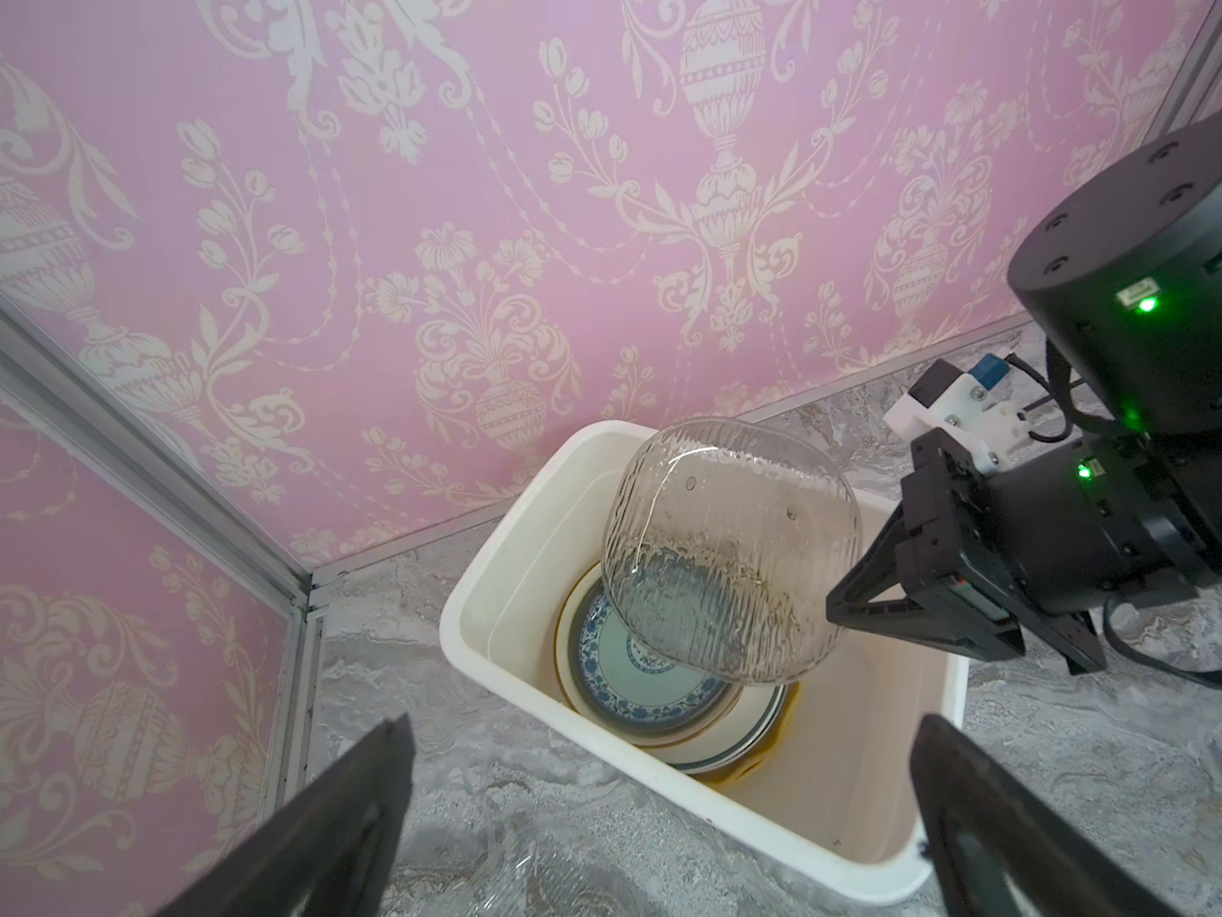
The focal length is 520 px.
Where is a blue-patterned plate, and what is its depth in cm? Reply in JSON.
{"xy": [644, 692], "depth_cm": 43.3}
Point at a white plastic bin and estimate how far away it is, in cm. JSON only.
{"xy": [822, 807], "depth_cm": 41.5}
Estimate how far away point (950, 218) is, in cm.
64.6
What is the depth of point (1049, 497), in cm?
19.1
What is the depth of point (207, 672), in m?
0.497
